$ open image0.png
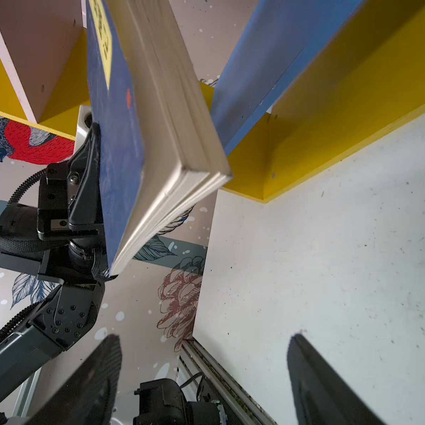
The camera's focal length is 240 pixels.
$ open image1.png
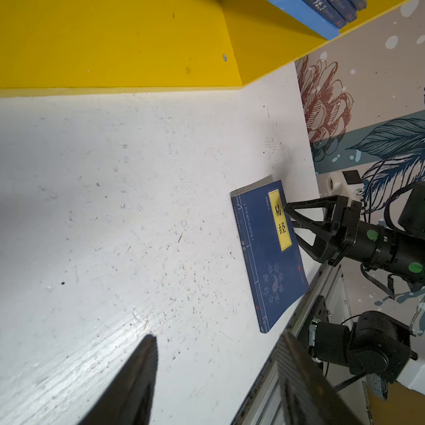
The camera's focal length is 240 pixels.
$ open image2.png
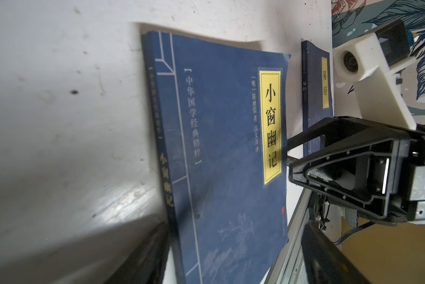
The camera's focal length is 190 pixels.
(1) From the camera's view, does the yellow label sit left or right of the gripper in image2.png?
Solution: right
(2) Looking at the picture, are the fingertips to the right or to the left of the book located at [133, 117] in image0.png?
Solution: right
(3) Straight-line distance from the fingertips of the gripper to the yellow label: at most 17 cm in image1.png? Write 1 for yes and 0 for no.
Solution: 0
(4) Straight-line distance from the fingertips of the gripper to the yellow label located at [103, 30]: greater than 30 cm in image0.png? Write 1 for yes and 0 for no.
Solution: 0
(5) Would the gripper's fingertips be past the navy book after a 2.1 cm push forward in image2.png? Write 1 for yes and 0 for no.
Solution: 0
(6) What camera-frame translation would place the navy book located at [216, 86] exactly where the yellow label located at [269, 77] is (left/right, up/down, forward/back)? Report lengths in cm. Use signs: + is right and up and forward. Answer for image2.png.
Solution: [4.1, 1.6, 4.6]
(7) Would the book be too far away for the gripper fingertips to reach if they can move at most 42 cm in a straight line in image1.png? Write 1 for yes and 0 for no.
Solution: 0
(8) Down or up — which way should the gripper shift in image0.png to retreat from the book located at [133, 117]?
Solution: down
